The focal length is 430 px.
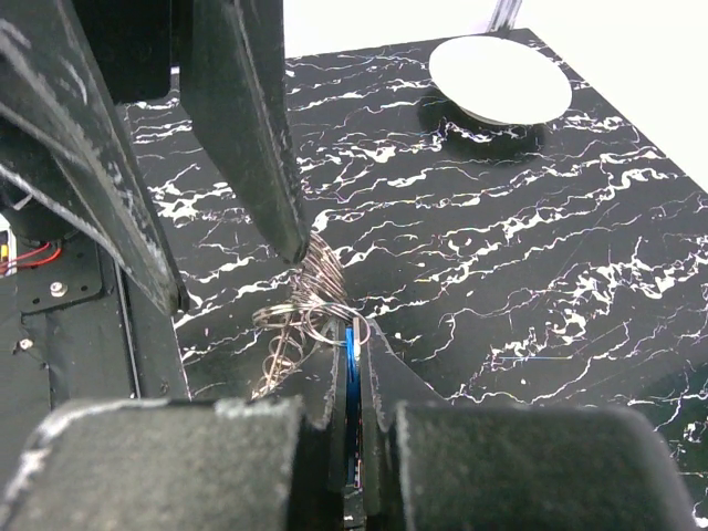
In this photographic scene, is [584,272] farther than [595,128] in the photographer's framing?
No

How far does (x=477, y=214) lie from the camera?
0.521 m

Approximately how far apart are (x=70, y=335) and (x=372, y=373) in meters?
0.388

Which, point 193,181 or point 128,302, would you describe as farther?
point 193,181

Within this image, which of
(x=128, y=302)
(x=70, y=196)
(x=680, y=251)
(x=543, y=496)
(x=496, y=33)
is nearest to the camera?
(x=543, y=496)

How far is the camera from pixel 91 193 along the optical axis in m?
0.108

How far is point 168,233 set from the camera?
0.457 m

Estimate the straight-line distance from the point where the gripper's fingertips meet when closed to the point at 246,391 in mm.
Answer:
261

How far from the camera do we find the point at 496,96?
63.9 cm

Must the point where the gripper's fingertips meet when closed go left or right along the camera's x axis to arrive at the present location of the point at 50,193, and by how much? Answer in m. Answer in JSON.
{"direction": "left", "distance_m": 0.083}

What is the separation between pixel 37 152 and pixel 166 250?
0.185 ft

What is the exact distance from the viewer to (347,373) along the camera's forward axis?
0.104 meters

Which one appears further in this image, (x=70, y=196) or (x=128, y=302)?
(x=128, y=302)

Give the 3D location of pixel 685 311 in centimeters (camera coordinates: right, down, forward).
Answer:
(36.3, 4.6, 47.5)

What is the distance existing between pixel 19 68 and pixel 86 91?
0.011 metres

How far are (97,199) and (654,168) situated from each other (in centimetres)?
70.9

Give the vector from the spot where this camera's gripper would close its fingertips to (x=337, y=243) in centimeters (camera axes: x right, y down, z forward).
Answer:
(-2.0, -4.8, 32.5)

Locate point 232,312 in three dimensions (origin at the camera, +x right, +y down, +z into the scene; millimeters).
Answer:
(-120, 41, 416)

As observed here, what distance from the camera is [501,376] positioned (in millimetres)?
409

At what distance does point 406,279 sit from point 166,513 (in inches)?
17.07

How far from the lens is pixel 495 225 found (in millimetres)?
514

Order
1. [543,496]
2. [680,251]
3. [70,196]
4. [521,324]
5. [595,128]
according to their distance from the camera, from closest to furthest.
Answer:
[543,496] < [70,196] < [521,324] < [680,251] < [595,128]

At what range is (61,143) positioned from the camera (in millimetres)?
101

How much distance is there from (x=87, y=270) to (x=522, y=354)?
43.0 centimetres

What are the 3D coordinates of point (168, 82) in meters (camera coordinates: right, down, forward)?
(-0.065, -0.065, 0.148)

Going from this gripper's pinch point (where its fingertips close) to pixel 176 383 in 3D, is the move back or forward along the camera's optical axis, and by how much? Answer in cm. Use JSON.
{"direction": "forward", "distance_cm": 22.7}

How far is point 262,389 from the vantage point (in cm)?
8.6
